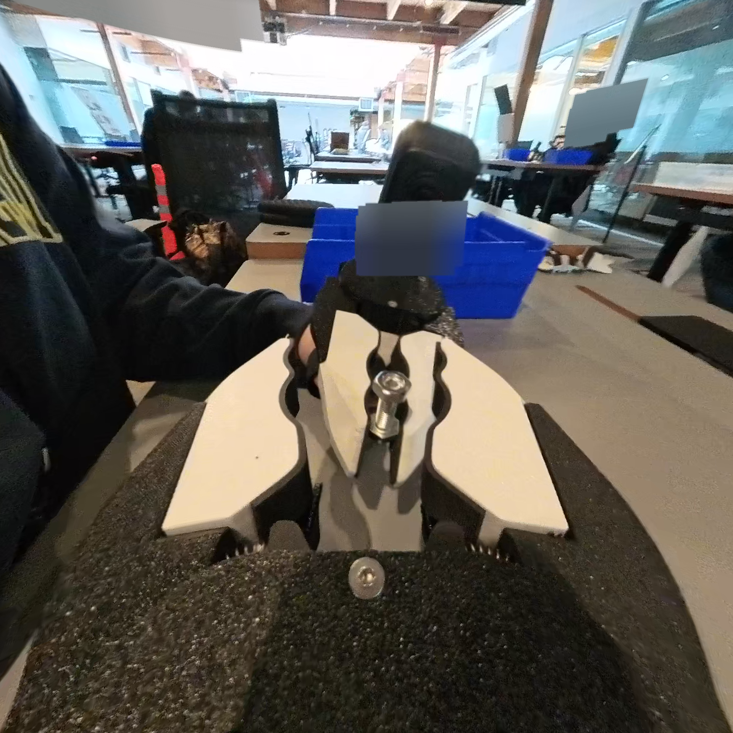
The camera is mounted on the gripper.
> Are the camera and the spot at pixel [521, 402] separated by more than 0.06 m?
yes
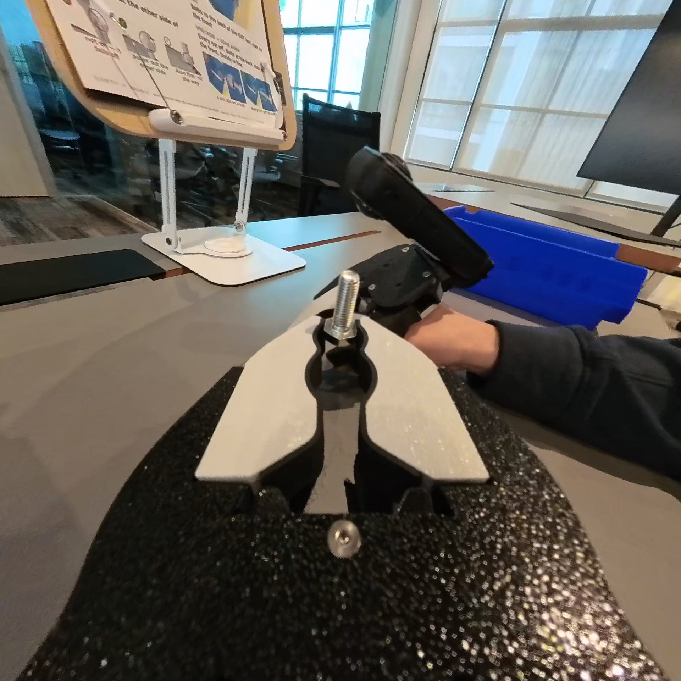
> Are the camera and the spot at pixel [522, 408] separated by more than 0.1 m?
yes
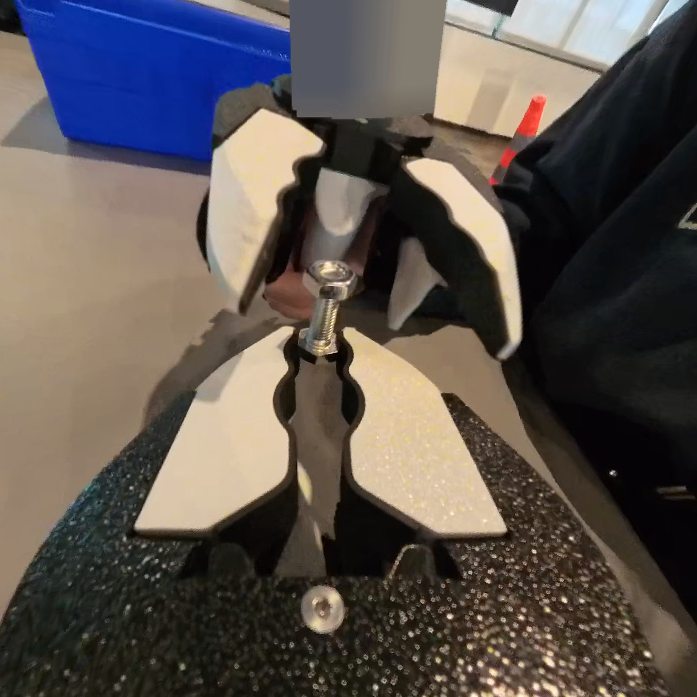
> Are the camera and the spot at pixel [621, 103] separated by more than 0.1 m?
yes
